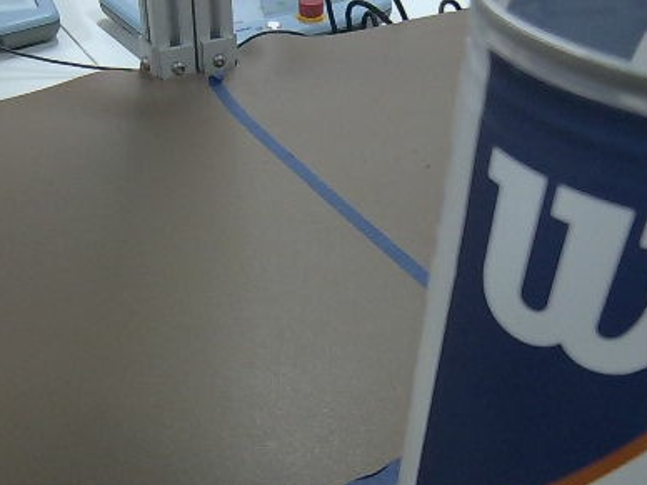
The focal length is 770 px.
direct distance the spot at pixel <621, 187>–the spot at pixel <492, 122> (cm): 2.2
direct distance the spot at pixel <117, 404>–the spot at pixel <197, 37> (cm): 32.8
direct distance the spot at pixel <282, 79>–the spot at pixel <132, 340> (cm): 29.7
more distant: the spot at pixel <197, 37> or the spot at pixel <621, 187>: spot at pixel <197, 37>
